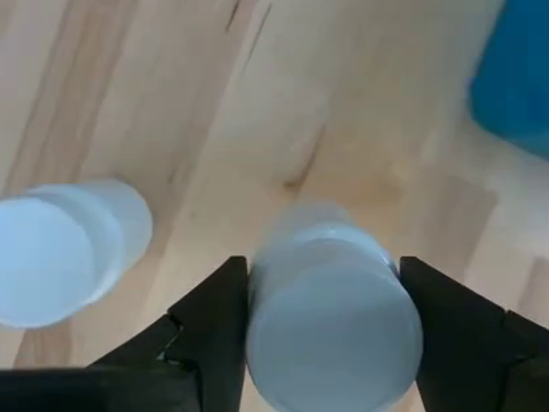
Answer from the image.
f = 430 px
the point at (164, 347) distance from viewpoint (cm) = 6.4
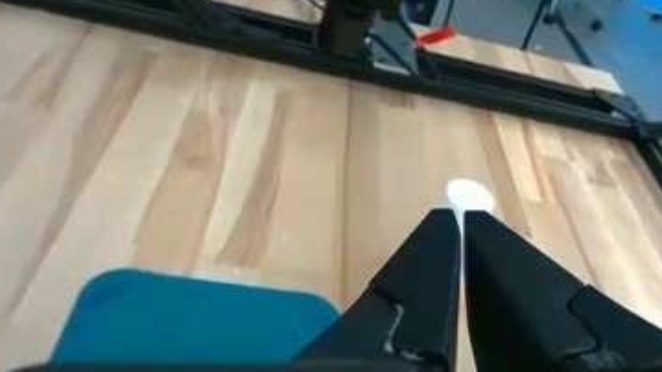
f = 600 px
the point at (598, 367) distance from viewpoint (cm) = 5.4
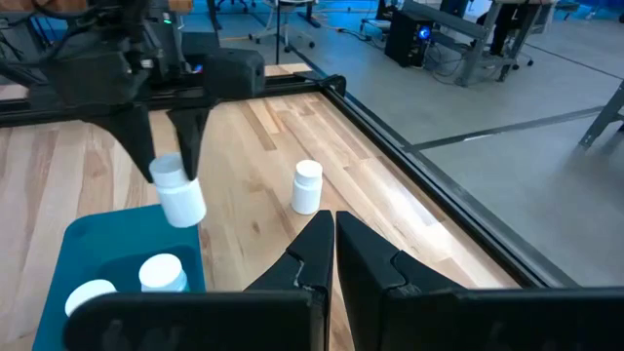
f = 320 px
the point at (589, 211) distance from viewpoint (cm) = 187.4
